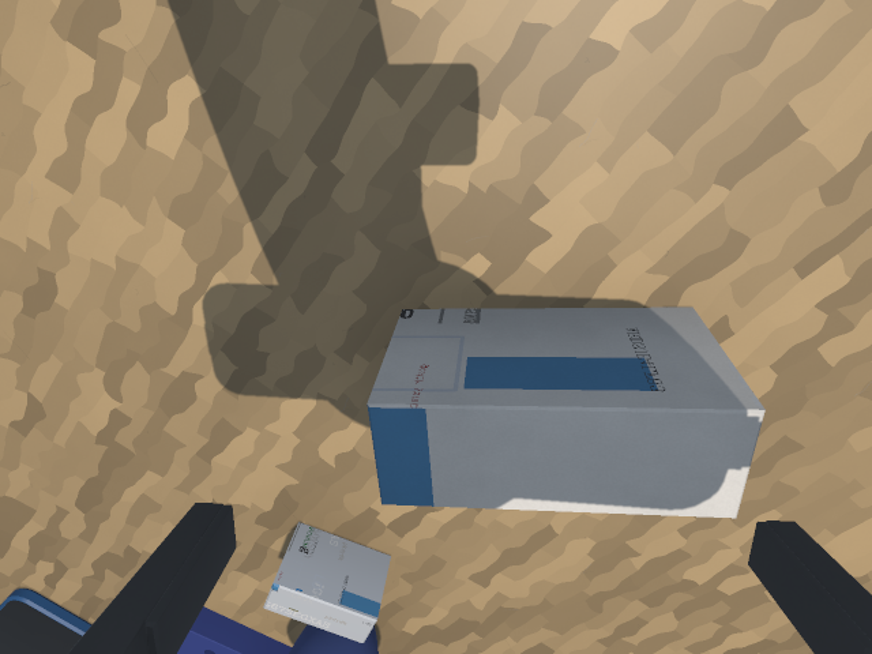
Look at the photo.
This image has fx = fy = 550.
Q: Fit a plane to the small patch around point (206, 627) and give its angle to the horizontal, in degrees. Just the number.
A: 90
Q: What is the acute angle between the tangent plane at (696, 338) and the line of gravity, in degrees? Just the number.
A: 0
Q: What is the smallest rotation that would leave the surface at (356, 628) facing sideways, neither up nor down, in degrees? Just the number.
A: 90
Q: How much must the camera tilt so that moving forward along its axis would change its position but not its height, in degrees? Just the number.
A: 62
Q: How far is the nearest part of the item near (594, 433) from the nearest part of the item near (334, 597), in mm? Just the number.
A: 102
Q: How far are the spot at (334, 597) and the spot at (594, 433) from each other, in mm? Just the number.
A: 169
